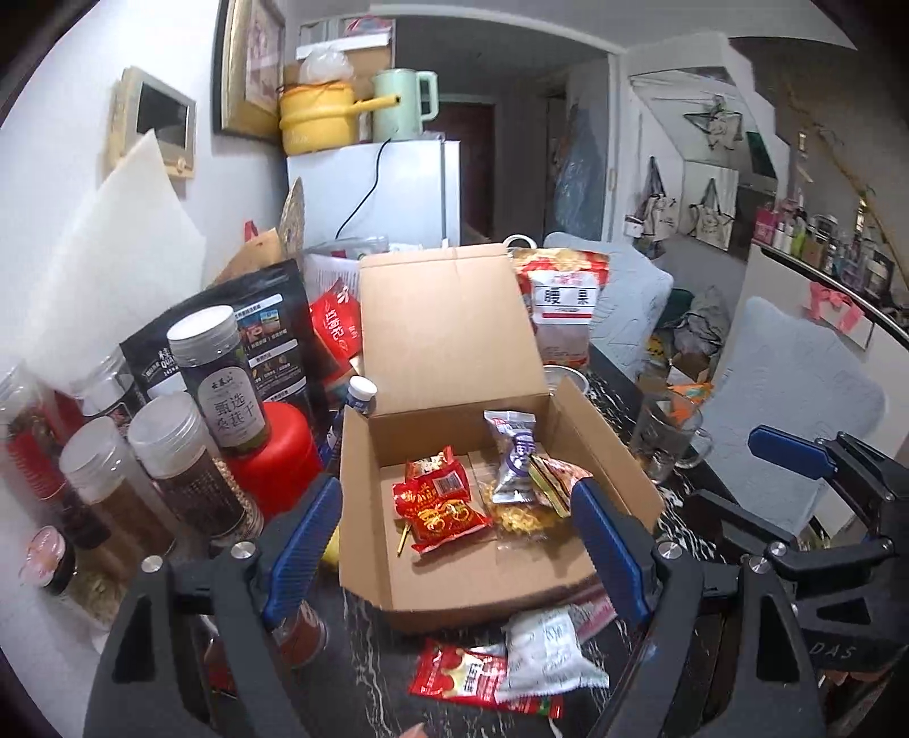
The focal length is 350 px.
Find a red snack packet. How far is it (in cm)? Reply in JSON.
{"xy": [441, 506], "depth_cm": 36.4}
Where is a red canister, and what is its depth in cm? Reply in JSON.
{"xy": [279, 455], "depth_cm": 27.3}
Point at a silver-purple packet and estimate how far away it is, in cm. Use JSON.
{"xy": [515, 455], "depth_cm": 37.7}
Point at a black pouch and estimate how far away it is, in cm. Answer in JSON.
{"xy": [250, 335], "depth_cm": 32.4}
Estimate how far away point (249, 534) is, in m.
0.236
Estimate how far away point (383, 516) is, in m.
0.385
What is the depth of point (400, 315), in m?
0.459
